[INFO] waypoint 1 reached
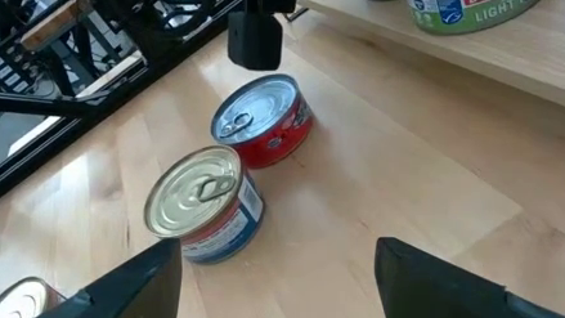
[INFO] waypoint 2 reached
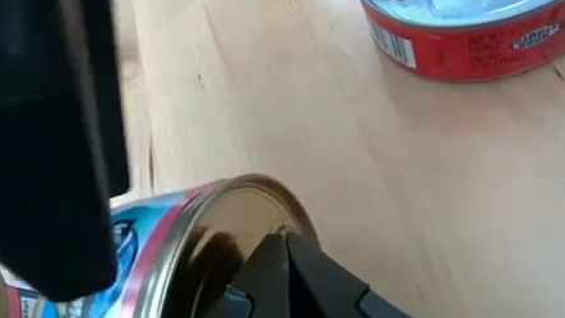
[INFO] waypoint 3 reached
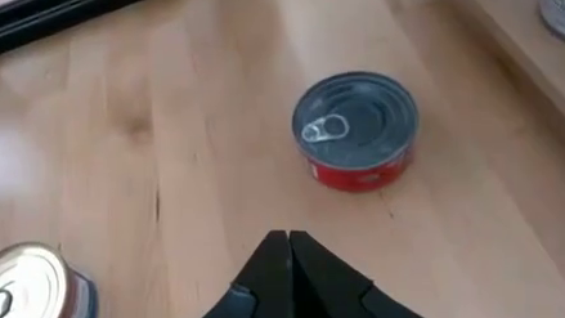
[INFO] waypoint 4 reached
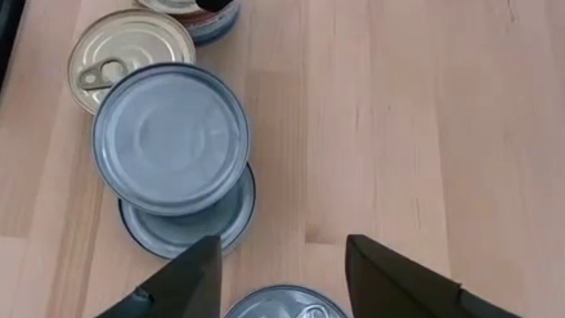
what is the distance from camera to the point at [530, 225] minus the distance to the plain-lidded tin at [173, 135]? roughly 7.1 centimeters
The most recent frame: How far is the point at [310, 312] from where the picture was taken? roughly 23.9 centimeters
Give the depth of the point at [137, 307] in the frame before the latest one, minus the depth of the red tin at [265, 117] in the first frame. -5.7 centimeters
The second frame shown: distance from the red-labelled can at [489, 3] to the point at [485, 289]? roughly 8.9 centimeters
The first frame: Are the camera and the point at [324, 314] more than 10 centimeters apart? yes
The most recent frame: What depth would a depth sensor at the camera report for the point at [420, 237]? roughly 28.9 centimeters
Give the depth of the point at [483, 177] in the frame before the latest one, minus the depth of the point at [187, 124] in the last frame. 6.6 centimeters
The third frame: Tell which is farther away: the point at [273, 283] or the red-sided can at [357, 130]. the red-sided can at [357, 130]
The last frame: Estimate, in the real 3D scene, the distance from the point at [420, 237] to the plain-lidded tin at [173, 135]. roughly 17.7 centimeters
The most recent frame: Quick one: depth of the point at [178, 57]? roughly 27.7 centimeters
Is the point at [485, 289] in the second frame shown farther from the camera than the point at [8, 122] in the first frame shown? no
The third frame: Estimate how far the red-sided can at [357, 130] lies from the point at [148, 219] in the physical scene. roughly 17.3 centimeters
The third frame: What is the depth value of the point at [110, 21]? roughly 49.2 centimeters
